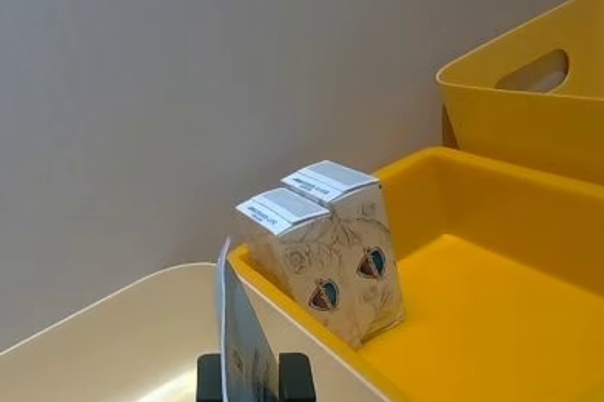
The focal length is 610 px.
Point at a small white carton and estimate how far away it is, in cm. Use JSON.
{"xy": [348, 193], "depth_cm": 34.2}
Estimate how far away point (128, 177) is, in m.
0.375
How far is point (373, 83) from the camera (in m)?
0.418
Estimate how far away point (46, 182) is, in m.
0.357
